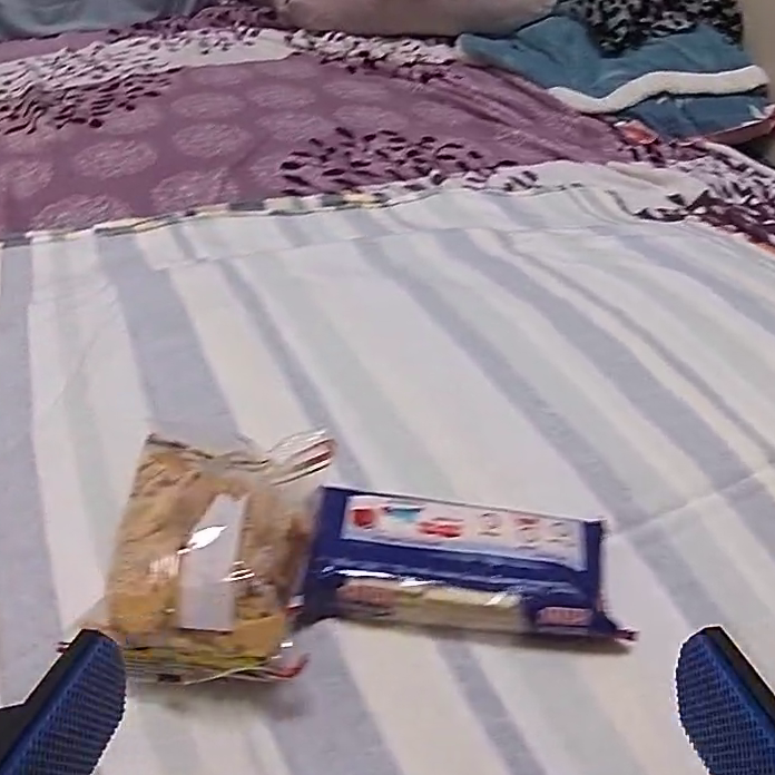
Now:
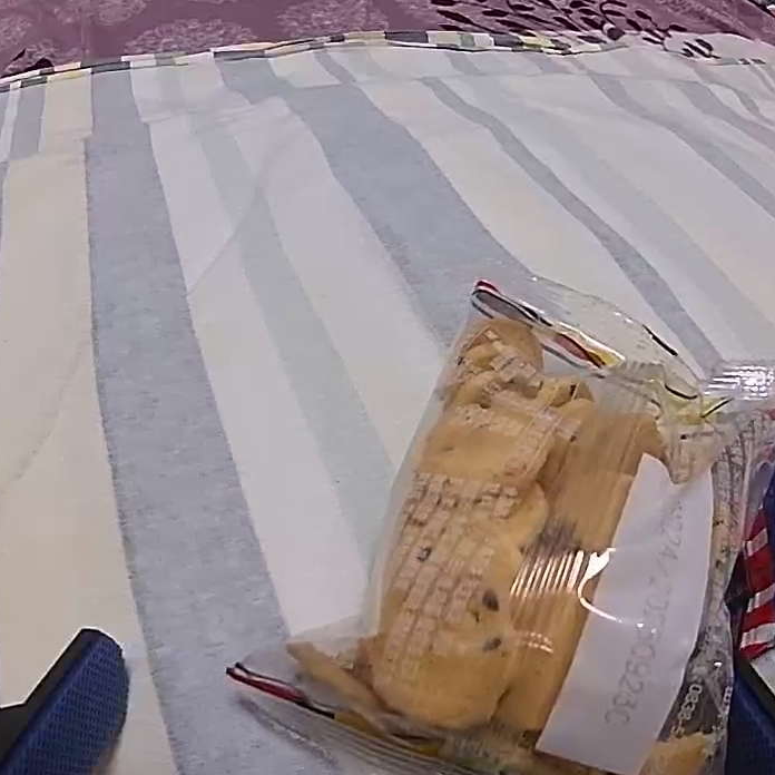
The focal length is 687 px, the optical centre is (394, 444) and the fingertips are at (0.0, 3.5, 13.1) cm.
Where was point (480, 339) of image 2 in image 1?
[147, 464]
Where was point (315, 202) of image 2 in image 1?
[116, 366]
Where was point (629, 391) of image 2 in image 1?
[224, 469]
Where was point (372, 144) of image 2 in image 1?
[161, 321]
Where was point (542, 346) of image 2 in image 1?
[185, 459]
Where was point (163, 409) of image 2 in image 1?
[11, 490]
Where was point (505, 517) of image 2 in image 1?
[157, 538]
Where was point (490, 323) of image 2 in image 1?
[154, 455]
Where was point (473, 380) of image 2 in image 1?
[145, 484]
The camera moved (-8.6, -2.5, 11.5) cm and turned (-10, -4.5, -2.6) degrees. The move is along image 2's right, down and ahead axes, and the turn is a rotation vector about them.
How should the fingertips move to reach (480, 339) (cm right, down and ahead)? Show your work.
In image 1: (147, 464)
Lens distortion: too large to triangulate
Depth ≈ 13.1 cm
Right of the camera = (x - centre x) · depth / focal length = (480 - 394) · 13.1 / 687 = 1.6 cm
Down from the camera = (y - centre y) · depth / focal length = (339 - 444) · 13.1 / 687 = -2.0 cm
Offset = (right, down, depth) - fingertips = (1.6, -2.0, 13.1) - (0.0, 3.5, 13.1) = (1.6, -5.5, 0.0) cm
Between the fingers? no
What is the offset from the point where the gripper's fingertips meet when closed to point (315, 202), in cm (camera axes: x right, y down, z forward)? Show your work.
In image 1: (116, 366)
Lens distortion: too large to triangulate
Depth ≈ 20.5 cm
Right of the camera ≈ -2.5 cm
Down from the camera ≈ -7.6 cm
Offset = (right, down, depth) - fingertips = (-2.5, -7.6, 20.5) - (0.0, 3.5, 13.1) = (-2.5, -11.1, 7.4) cm
Between the fingers? no
